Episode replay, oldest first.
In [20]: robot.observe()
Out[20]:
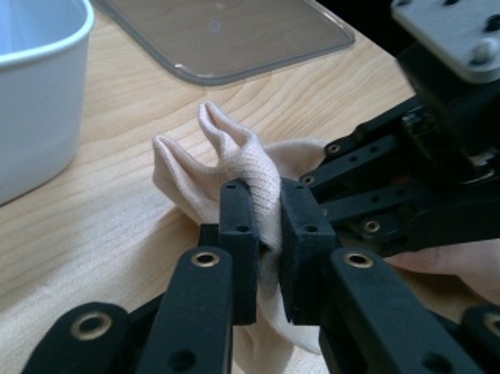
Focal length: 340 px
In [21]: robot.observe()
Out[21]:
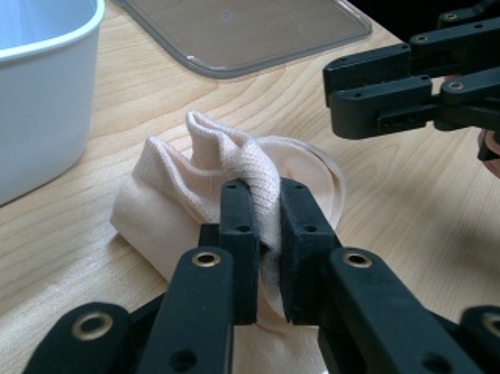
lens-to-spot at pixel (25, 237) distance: 0.137 m.
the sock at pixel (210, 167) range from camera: 0.114 m.
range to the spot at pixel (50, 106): 0.118 m.
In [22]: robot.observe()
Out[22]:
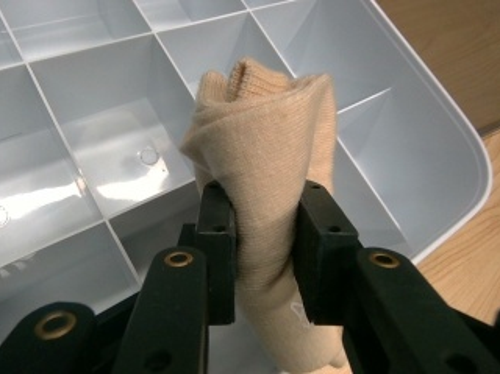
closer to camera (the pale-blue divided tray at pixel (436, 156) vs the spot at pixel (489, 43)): The pale-blue divided tray at pixel (436, 156).
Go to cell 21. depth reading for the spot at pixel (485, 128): 0.139 m.
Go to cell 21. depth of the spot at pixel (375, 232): 0.222 m.
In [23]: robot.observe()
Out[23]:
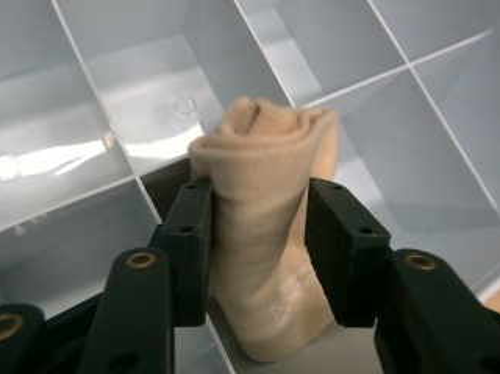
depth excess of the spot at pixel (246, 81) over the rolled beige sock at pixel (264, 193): 0.056 m.
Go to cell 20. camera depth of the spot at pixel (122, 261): 0.152 m.
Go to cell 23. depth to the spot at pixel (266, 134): 0.087 m.
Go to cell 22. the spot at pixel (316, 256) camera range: 0.077 m.
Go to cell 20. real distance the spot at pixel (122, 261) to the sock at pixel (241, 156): 0.084 m.
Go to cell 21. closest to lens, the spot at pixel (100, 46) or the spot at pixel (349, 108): The spot at pixel (349, 108).
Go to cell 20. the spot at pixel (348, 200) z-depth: 0.143 m.
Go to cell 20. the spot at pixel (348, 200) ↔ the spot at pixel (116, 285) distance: 0.105 m.
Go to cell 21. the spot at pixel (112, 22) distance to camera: 0.248 m.
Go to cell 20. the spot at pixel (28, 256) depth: 0.137 m.
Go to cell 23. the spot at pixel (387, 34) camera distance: 0.150 m.
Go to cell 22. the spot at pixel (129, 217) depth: 0.142 m.
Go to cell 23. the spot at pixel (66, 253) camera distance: 0.137 m.
